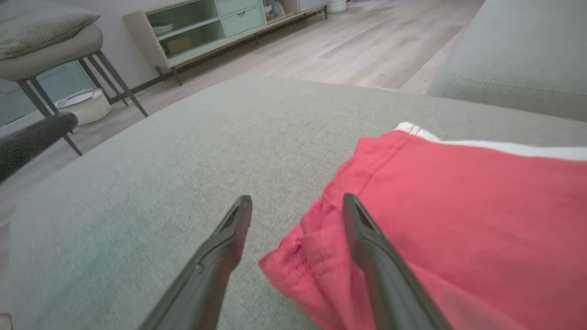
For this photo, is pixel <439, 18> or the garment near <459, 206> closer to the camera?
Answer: Of the two, pixel <439, 18> and the garment near <459, 206>, the one nearest the camera is the garment near <459, 206>.
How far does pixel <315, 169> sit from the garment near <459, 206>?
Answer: Pixel <315, 169> lies at a distance from the garment near <459, 206> of about 11.4 centimetres.
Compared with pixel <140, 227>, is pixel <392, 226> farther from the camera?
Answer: Nope.
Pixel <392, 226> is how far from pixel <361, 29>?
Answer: The distance from pixel <361, 29> to pixel <392, 226> is 242.7 centimetres.
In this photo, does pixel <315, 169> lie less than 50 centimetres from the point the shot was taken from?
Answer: Yep.
